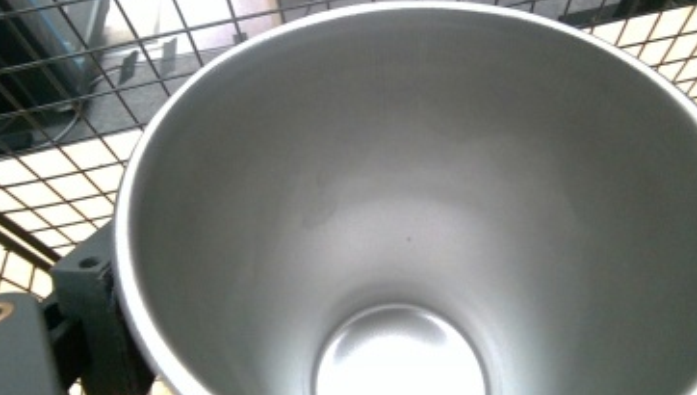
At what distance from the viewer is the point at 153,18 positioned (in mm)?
1636

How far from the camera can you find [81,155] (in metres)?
0.542

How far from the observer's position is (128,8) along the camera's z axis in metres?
1.678

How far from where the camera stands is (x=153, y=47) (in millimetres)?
1510

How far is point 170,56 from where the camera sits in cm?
147.0

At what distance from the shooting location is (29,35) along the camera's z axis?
1.031 m

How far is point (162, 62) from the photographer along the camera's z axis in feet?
4.755

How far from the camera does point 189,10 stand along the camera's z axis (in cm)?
166.9
